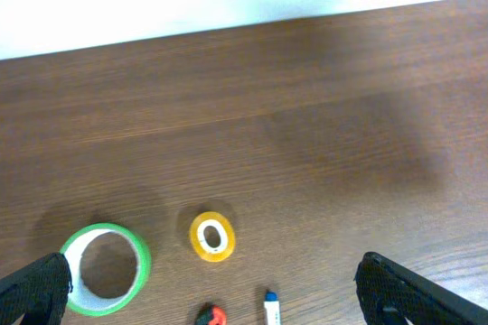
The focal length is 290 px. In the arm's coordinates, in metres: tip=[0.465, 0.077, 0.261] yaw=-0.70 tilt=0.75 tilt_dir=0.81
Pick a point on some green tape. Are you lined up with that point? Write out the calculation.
Green tape: pixel (94, 306)
Where the gripper would land if lowered vertically: (202, 254)
Offset right in the image ≈ -0.109 m
Offset up in the image ≈ -0.051 m
Image right, in the arm's axes = (cos(yaw), sin(yaw)) = (cos(-0.70), sin(-0.70)) = (0.765, -0.644)
Image up, in the arm's axes = (-sin(yaw), cos(yaw)) = (0.644, 0.765)
Move = offset right * image right + offset up * image up = -0.109 * (0.765, -0.644) + (-0.051) * (0.644, 0.765) = (-0.116, 0.031) m
Target = tip + move = (0.465, 0.077) + (-0.116, 0.031) = (0.349, 0.108) m
Distance to move = sqrt((-0.116)^2 + 0.031^2) = 0.120 m
Lined up (within 0.02 m)? 0.120 >= 0.02, so no
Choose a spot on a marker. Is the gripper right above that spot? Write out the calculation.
Marker: pixel (271, 299)
Where the gripper would land if lowered vertically: (202, 254)
Offset right in the image ≈ 0.080 m
Offset up in the image ≈ -0.049 m
Image right, in the arm's axes = (cos(yaw), sin(yaw)) = (cos(-0.70), sin(-0.70)) = (0.765, -0.644)
Image up, in the arm's axes = (-sin(yaw), cos(yaw)) = (0.644, 0.765)
Move = offset right * image right + offset up * image up = 0.080 * (0.765, -0.644) + (-0.049) * (0.644, 0.765) = (0.030, -0.089) m
Target = tip + move = (0.465, 0.077) + (0.030, -0.089) = (0.495, -0.012) m
Distance to move = sqrt(0.030^2 + (-0.089)^2) = 0.094 m
Lined up (within 0.02 m)? 0.094 >= 0.02, so no
